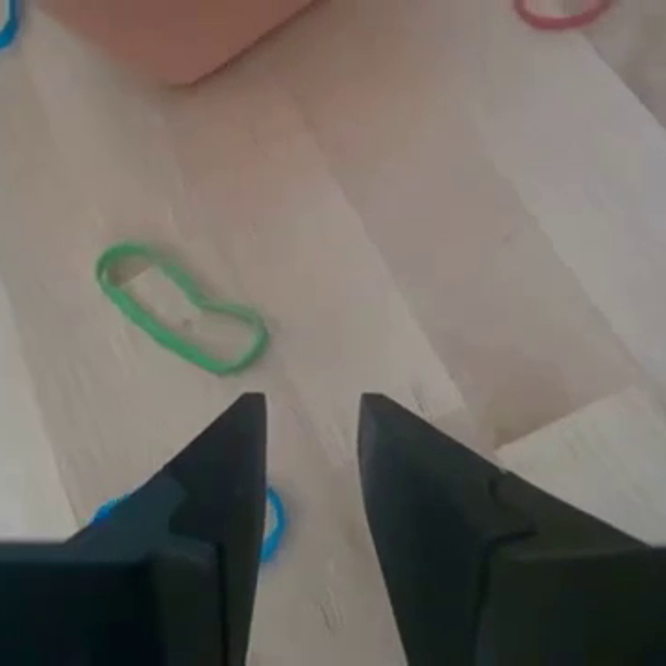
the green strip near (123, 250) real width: 2.6 centimeters.
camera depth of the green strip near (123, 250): 23.9 centimeters.
